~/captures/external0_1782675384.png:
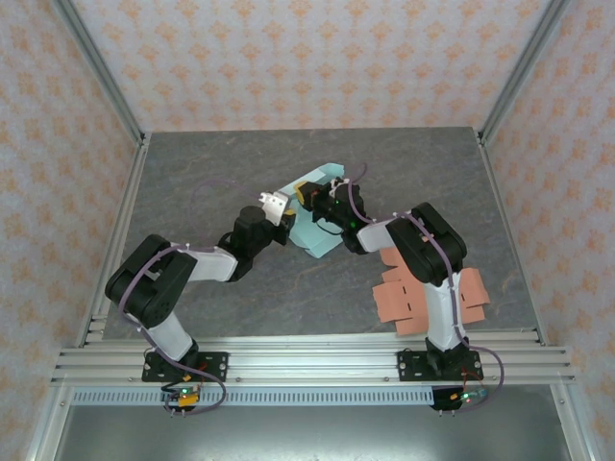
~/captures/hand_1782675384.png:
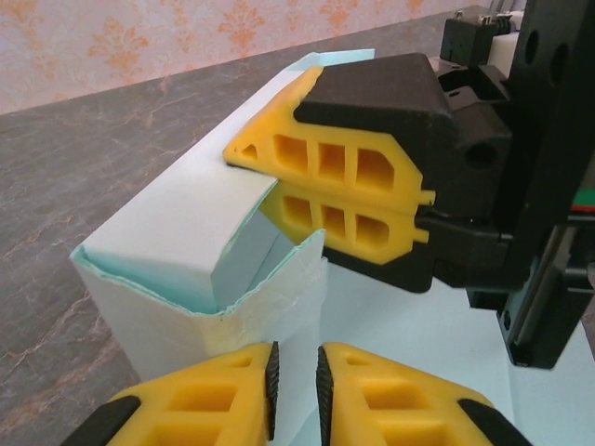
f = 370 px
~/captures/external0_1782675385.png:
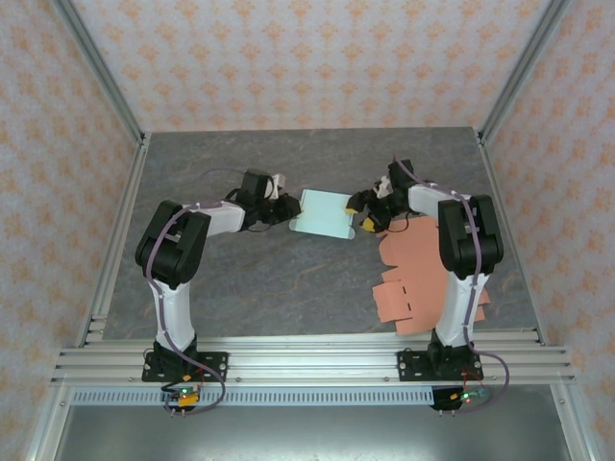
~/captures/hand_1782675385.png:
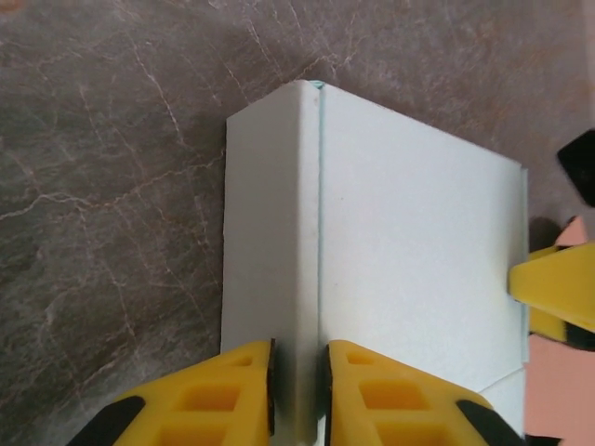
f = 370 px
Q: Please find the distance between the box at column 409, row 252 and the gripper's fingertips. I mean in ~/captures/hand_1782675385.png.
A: The box at column 409, row 252 is 2.0 inches away.
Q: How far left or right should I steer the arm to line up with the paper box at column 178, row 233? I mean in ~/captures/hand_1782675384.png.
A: Close to 1.1 inches left.
